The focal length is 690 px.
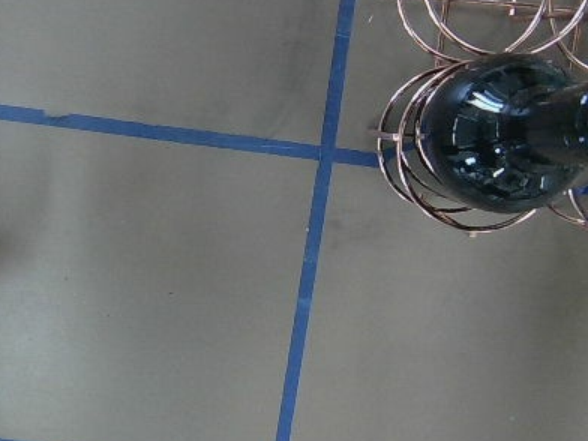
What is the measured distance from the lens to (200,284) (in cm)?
47.9

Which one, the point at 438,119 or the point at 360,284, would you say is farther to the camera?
the point at 360,284

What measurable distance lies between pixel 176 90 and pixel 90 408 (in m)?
0.234

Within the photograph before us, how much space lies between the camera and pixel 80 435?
49.6 cm

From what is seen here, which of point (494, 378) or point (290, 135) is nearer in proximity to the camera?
point (290, 135)

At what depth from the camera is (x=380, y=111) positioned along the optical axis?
0.463 metres

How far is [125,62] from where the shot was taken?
0.451 m

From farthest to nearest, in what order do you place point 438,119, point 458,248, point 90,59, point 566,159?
point 458,248, point 90,59, point 438,119, point 566,159

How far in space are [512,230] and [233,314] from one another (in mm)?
200

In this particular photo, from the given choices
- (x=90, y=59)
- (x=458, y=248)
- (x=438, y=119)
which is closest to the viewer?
(x=438, y=119)

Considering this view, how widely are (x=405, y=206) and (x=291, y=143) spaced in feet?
0.291

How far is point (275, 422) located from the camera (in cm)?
49.9

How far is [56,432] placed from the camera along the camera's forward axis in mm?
495

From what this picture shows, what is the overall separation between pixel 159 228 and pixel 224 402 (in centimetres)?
13.4

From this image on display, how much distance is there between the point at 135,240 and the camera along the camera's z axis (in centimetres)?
47.2

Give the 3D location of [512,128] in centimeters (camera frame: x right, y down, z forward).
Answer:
(8.5, -3.6, 27.4)

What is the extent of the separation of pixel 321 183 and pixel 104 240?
0.505ft

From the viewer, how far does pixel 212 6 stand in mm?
446

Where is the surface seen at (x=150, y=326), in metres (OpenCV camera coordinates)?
(-0.101, 0.074, 0.483)

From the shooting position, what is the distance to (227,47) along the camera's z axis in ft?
1.481

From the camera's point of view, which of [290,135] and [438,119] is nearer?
[438,119]

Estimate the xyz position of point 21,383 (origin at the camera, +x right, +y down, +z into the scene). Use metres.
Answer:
(-0.194, 0.116, 0.488)

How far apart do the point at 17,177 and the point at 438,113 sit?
11.58 inches
